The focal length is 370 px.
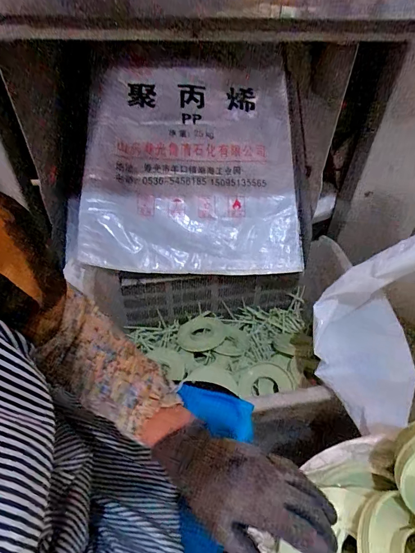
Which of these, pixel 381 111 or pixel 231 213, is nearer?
pixel 381 111

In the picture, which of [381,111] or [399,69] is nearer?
[399,69]

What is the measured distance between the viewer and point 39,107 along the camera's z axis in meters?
0.731

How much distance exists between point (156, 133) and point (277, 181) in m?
0.362

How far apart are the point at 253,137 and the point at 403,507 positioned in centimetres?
87.5

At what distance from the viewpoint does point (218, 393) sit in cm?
49.9

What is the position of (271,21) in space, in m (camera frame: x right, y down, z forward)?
(0.095, -0.378, 0.544)

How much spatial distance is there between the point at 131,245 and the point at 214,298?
0.894 feet

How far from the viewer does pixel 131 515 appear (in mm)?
428

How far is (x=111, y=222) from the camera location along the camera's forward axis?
3.013 ft

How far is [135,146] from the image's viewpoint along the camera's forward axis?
3.322ft

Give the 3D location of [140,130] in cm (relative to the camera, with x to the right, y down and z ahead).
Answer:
(-18.7, -40.5, 101.9)

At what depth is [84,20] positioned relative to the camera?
0.554m

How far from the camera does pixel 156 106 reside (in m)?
1.023

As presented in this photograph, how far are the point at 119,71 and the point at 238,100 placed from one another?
1.115ft

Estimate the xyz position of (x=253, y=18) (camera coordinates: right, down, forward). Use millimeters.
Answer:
(71, -401, 570)

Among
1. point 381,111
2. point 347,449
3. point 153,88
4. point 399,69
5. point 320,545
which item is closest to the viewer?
point 320,545

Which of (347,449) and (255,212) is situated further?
(255,212)

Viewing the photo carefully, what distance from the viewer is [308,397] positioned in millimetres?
666

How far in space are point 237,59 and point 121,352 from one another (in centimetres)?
92.5

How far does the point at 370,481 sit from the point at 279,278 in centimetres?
68.5

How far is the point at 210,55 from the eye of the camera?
40.57 inches

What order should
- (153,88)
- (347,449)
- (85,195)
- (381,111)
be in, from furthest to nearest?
(153,88) > (85,195) > (381,111) > (347,449)
